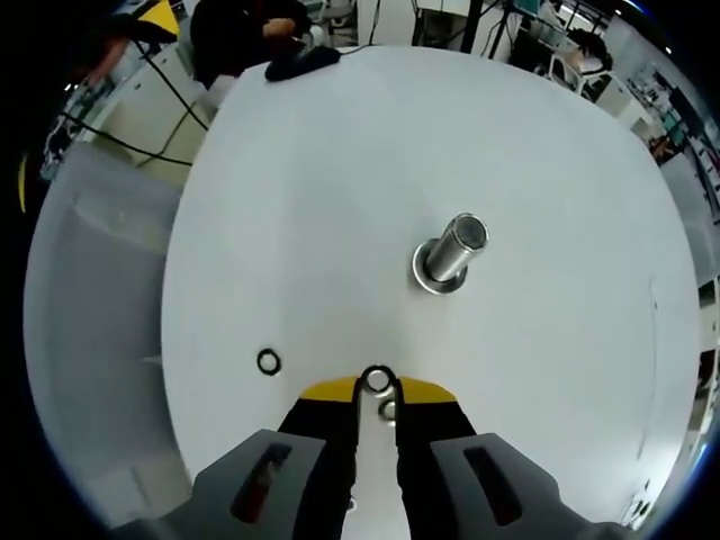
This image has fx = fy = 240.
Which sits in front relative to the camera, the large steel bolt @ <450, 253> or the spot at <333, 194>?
The large steel bolt @ <450, 253>

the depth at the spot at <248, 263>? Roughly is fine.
About 16 centimeters

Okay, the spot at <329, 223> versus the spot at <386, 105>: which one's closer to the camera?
The spot at <329, 223>

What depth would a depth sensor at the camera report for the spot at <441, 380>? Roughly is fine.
About 14 centimeters

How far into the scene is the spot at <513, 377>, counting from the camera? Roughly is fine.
About 14 centimeters

